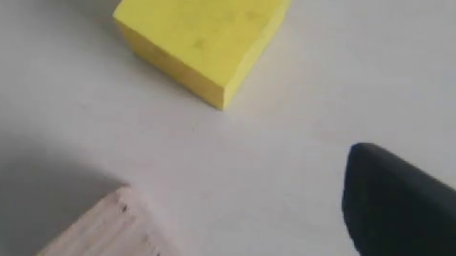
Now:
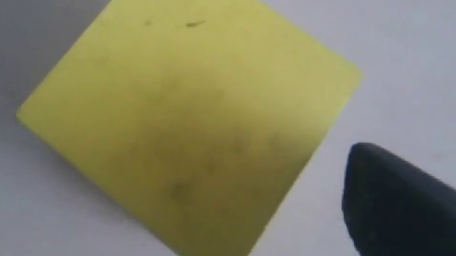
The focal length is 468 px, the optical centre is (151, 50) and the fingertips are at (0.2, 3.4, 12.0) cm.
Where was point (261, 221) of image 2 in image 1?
[242, 52]
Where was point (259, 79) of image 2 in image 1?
out of view
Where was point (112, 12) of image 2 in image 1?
out of view
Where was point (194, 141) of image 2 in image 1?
[206, 18]
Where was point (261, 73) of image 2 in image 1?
out of view
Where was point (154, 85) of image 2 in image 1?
out of view
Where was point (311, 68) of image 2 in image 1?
out of view
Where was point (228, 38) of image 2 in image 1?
out of view
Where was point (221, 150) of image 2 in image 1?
[221, 21]
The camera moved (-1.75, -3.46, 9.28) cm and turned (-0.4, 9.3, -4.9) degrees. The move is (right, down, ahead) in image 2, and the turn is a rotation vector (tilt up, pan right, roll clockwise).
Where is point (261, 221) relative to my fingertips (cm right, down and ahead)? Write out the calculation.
Match in image 1: (242, 52)
Lens distortion: small
Without the rotation = (242, 52) rotated by (0.4, -9.3, 4.9) degrees = (165, 53)
Shift in y = 53 − 221 = -168 px
Pixels from centre = 53 − 50 = 3 px
Depth = (focal length × move down − pixels from centre × move ahead) / shift = (468 × (-3.46) − 3 × 9.28) / (-168) = (-1619.28 − 27.84) / (-168) = -1647.12 / (-168) = 9.8 cm
Right of the camera = (x − centre x) × depth / focal length = (261 − 151) × 9.8 / 468 = 2.3 cm
Down from the camera = (y − centre y) × depth / focal length = (221 − 50) × 9.8 / 468 = 3.6 cm
Offset = (right, down, depth) − fingertips = (2.3, 3.6, 9.8) − (0.2, 3.4, 12.0) = (2.1, 0.2, -2.2) cm
Would the fingertips close on that exact spot? maybe
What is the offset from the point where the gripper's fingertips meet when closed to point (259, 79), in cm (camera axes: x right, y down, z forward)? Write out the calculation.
Match in image 1: out of view, so can't triangulate
Depth ≈ 10.9 cm
Right of the camera = (x − centre x) × depth / focal length = (259 − 151) × 10.9 / 468 = 2.5 cm
Down from the camera = (y − centre y) × depth / focal length = (79 − 50) × 10.9 / 468 = 0.7 cm
Offset = (right, down, depth) − fingertips = (2.5, 0.7, 10.9) − (0.2, 3.4, 12.0) = (2.3, -2.7, -1.1) cm
Would the fingertips close on that exact spot? no
